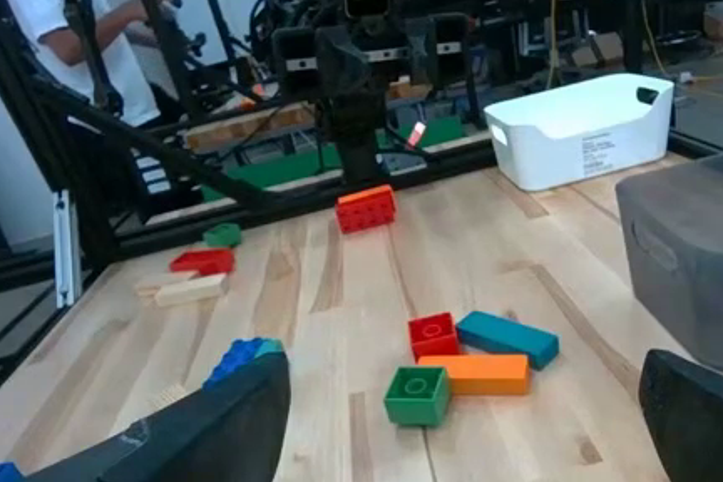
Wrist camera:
### Taking the wooden block near <206, 288> as reference, does the blue block near <489, 332> lie to the right or left of it in the picture?
right

### Is the wooden block near <206, 288> farther from or closer to the camera than the small green cube near <419, 392>? State which.
farther

### From the camera's view, compared with the wooden block near <206, 288>, is the small green cube near <419, 392> right or left?
right

### Quick one: in the image, is the orange bar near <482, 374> right of the wooden block near <206, 288> or left of it?
right

